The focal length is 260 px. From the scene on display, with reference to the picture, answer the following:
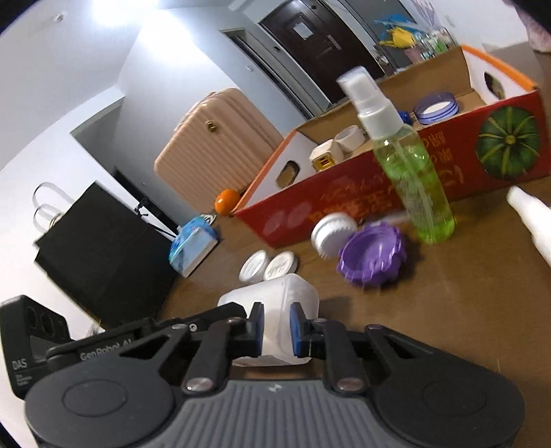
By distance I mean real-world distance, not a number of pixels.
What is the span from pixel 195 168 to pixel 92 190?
282 mm

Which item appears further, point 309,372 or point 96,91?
point 96,91

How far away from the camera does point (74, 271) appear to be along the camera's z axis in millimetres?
414

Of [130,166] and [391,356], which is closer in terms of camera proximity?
[391,356]

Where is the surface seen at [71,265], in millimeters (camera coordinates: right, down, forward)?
(-431, 38, 412)

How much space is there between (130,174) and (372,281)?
15.653 feet

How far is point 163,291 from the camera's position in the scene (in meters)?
0.557

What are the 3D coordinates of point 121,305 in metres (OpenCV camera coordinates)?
(-0.331, 0.125, 0.466)

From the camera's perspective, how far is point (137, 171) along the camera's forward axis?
149.36 inches

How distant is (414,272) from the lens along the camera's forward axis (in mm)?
164

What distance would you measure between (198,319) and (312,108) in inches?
165.39

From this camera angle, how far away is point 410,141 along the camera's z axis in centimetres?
12.5

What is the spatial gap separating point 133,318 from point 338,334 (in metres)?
0.519

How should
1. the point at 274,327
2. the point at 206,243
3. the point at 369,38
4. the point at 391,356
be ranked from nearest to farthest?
the point at 391,356, the point at 274,327, the point at 206,243, the point at 369,38

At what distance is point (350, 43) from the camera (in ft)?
10.469

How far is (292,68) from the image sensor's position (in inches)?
143.88

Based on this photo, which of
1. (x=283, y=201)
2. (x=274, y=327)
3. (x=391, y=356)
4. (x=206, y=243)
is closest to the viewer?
(x=391, y=356)

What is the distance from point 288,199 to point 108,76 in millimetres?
3788

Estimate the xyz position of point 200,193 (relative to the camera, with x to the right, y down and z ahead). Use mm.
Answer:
(-202, -145, 661)

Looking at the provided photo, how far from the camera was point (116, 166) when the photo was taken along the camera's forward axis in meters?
3.857

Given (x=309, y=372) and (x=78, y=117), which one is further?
(x=78, y=117)

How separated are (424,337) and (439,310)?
0.020 m

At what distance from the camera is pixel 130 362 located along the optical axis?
63 millimetres
